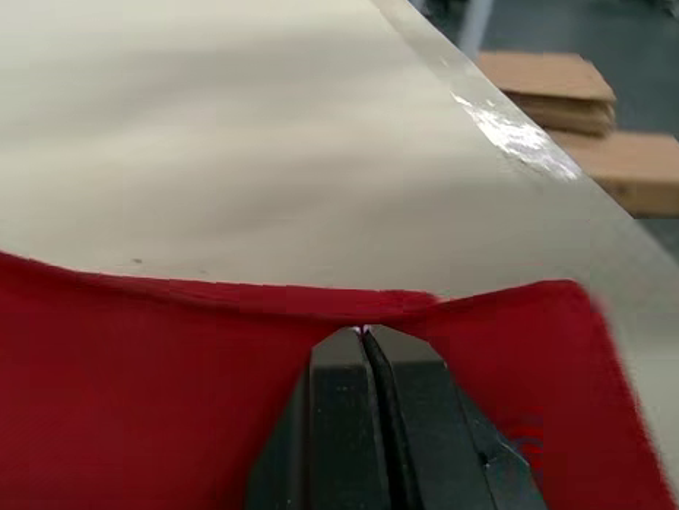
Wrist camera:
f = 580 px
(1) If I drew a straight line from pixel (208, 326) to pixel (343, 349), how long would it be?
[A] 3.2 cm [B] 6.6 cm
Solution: [A] 3.2 cm
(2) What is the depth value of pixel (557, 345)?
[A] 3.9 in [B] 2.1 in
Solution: [A] 3.9 in
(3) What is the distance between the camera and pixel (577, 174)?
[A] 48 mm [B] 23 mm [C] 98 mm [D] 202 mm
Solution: [D] 202 mm
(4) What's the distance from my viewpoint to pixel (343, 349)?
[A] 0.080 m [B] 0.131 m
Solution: [A] 0.080 m
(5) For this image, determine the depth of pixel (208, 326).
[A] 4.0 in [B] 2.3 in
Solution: [A] 4.0 in
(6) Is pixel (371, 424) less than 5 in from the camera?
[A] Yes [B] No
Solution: [A] Yes
